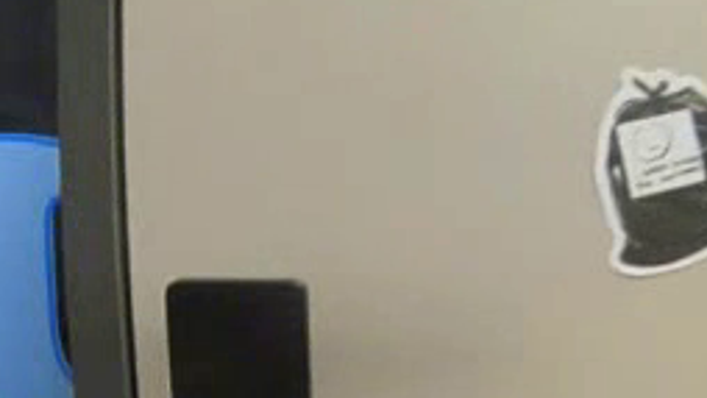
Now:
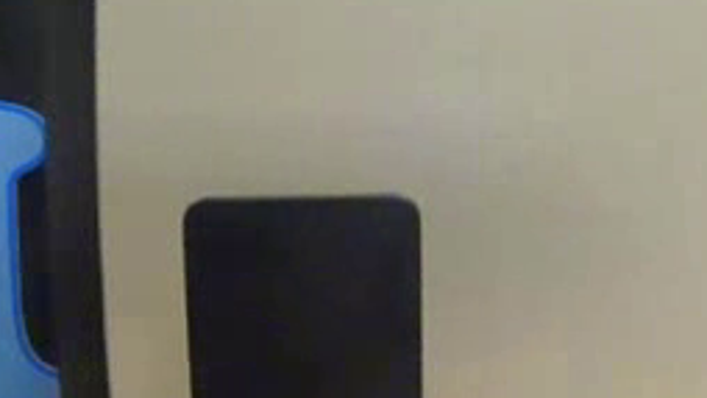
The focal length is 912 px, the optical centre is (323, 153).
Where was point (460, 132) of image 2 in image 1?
[363, 224]
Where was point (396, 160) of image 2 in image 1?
[319, 259]
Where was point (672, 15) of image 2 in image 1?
[542, 142]
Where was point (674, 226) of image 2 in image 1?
[541, 309]
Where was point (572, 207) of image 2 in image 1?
[456, 294]
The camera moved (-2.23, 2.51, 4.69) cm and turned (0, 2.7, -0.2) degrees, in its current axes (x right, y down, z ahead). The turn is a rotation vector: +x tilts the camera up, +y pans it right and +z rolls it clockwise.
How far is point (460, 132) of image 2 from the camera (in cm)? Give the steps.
Same point in image 1: (363, 224)
Lens distortion: too large to triangulate
Depth by eye: about 15.0 cm
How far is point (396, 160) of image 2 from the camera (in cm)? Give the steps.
Same point in image 1: (319, 259)
Lens distortion: too large to triangulate
Depth by eye: about 14.9 cm
